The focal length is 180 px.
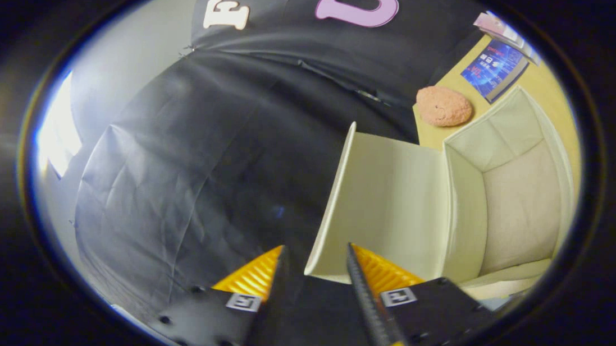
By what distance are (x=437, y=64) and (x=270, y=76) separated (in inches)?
29.04

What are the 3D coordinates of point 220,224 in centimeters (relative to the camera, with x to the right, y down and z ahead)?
(-28.4, 18.6, 52.6)

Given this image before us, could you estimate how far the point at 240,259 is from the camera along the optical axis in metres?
0.506

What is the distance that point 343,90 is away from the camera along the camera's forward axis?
74.0 centimetres

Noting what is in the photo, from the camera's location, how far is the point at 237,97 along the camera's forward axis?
631 millimetres

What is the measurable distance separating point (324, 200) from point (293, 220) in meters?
0.125

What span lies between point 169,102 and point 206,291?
2.824 feet

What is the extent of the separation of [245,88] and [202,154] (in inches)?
13.58

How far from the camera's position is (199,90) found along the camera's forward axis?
60.9 centimetres

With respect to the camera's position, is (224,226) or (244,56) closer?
(224,226)

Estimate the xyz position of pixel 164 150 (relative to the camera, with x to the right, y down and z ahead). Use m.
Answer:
(-0.548, -0.103, 0.539)

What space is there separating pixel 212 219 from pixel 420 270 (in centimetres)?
57.6

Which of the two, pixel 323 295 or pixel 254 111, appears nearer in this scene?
pixel 323 295

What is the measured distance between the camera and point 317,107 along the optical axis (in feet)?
2.309

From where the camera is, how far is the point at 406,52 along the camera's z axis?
1.713 feet

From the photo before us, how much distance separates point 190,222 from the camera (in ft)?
1.671

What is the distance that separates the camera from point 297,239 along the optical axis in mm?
555

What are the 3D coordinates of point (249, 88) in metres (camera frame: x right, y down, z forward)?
(-0.242, -0.393, 0.647)

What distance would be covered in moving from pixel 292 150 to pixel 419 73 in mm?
682

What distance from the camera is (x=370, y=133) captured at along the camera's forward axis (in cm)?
72.3

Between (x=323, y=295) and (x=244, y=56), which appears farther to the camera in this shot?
(x=244, y=56)
